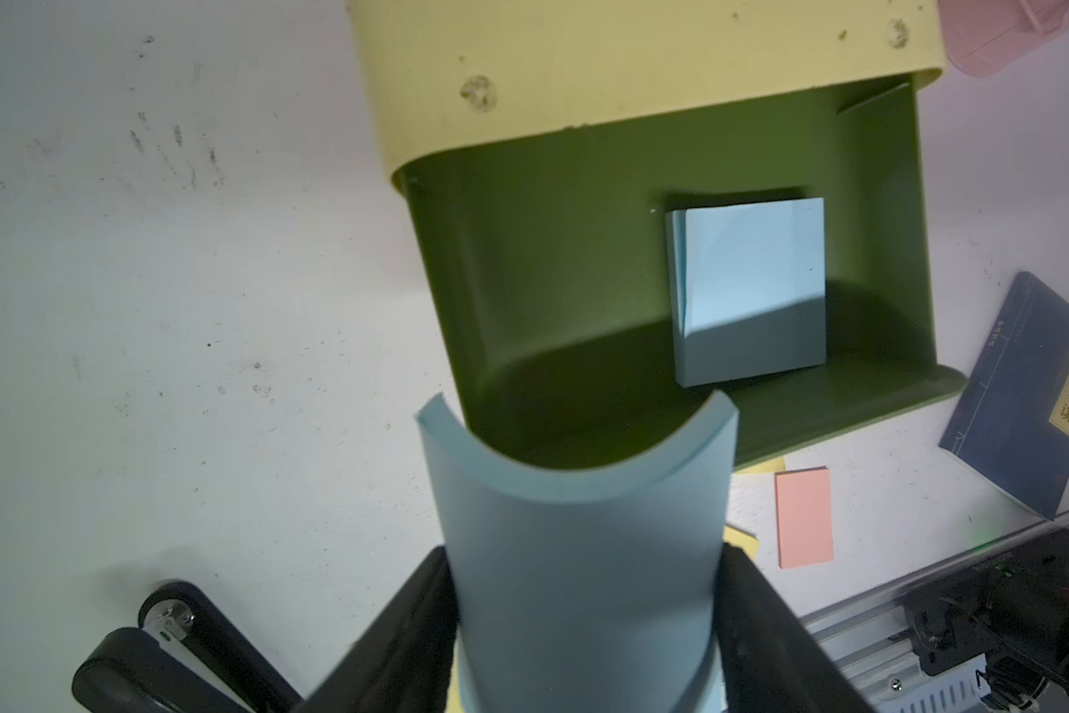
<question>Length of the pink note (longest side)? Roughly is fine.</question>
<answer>approximately 8 centimeters</answer>
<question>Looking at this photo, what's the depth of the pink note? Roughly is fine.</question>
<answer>approximately 38 centimeters</answer>
